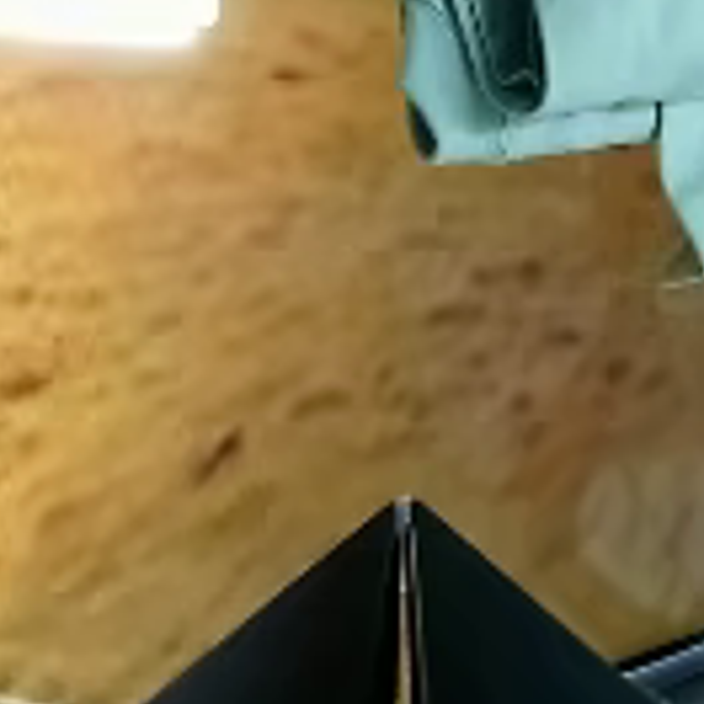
Input: Identify whichever of pixel [306, 317] and pixel [536, 232] lies farther from the camera.
A. pixel [306, 317]
B. pixel [536, 232]
Output: B
Input: What's the straight distance from pixel [306, 317] over to pixel [397, 477]?
A. 2.6 inches
B. 0.7 inches
C. 1.4 inches
Output: A
Input: pixel [530, 402] further than 26 inches from cam
A. No
B. Yes
Output: A
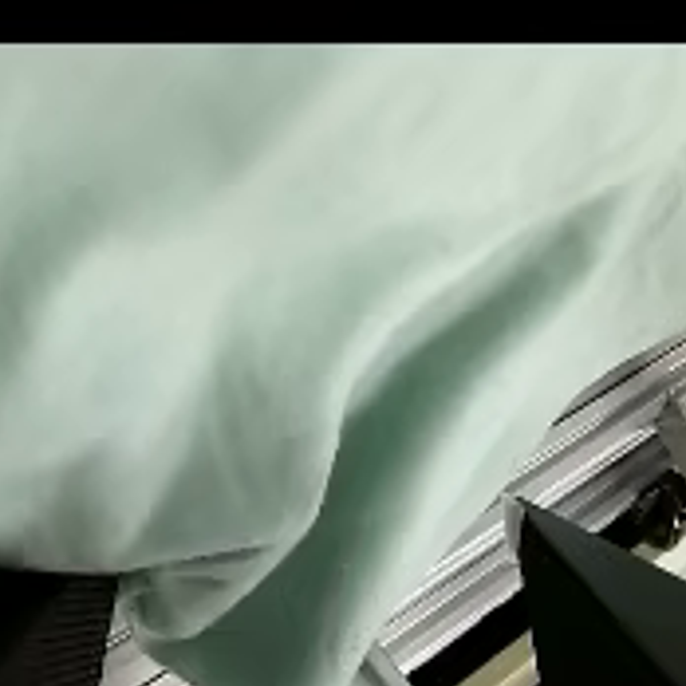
Input: Identify whichever of pixel [624, 289] and pixel [656, 435] lies farther from the camera.
A. pixel [656, 435]
B. pixel [624, 289]
Output: A
Input: What's the straight distance from pixel [676, 285] over to pixel [680, 266]? Give it in inches.
Output: 0.2 inches
Input: pixel [680, 266] further than 8 inches from cam
A. No
B. Yes
Output: B
